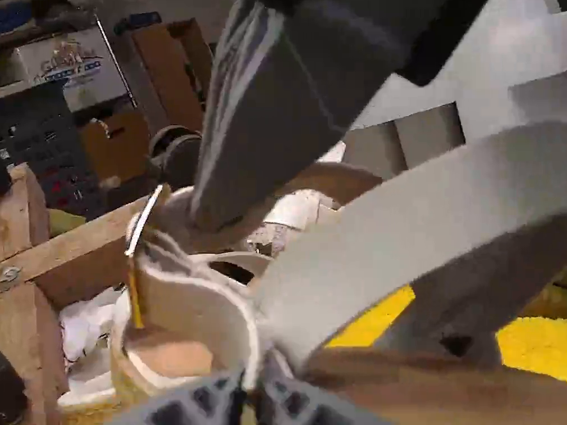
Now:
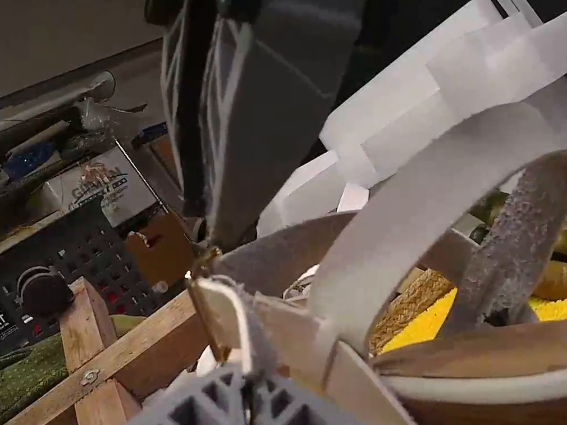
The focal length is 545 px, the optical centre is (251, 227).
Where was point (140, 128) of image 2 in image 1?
[127, 13]
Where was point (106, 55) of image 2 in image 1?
out of view
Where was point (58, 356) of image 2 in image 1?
out of view
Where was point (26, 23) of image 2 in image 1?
out of view
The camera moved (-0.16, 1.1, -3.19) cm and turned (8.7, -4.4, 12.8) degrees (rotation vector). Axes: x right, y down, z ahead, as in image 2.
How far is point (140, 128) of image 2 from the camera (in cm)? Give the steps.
Same point in image 1: (127, 13)
Lens distortion: small
Corrected for the turn = (127, 13) rotated by (-8.7, 4.4, -12.8) degrees = (142, 132)
Shift in y = 132 − 128 = 4 px, too small to triangulate
Depth ≈ 307.2 cm
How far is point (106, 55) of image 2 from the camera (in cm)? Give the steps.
Same point in image 1: out of view, so can't triangulate
Depth ≈ 308.9 cm
